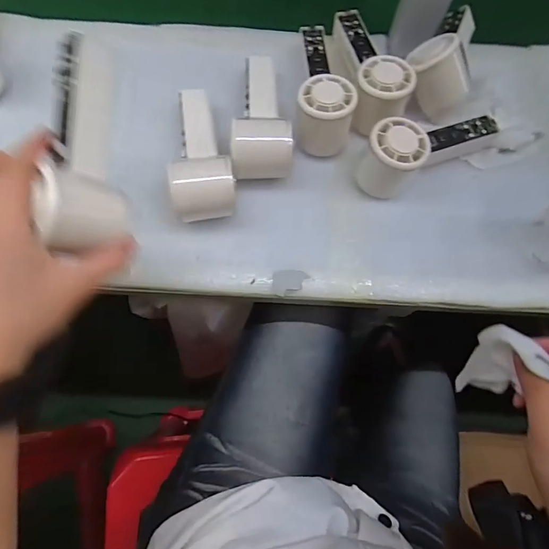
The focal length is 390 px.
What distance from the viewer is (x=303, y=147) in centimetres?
41.8

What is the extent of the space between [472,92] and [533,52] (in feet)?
0.374

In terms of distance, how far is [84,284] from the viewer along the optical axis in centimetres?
24.7

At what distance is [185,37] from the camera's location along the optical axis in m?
0.447

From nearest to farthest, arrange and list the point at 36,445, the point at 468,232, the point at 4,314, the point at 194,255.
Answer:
the point at 4,314, the point at 194,255, the point at 468,232, the point at 36,445

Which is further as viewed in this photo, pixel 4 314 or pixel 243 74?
pixel 243 74

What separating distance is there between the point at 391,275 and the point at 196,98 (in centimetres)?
27.3

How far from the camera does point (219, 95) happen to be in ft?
1.431

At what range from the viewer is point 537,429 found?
0.878ft

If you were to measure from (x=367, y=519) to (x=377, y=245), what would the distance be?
0.256 meters

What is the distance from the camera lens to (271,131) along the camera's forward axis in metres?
0.361

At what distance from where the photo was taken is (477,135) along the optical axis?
0.396 m

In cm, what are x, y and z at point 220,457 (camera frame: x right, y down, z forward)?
(-5.5, 18.4, 38.8)

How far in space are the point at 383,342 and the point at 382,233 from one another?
79.2cm

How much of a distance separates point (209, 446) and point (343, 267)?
230 mm

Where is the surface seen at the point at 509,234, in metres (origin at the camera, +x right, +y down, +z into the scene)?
(0.253, -0.042, 0.415)

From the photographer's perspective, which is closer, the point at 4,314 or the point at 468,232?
the point at 4,314

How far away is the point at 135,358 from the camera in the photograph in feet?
3.301

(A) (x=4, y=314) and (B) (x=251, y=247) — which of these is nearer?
(A) (x=4, y=314)

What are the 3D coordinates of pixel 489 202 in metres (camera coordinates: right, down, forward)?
(0.236, -0.079, 0.424)

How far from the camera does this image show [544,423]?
263mm

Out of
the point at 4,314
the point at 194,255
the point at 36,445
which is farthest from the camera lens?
the point at 36,445

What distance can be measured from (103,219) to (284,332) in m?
0.235
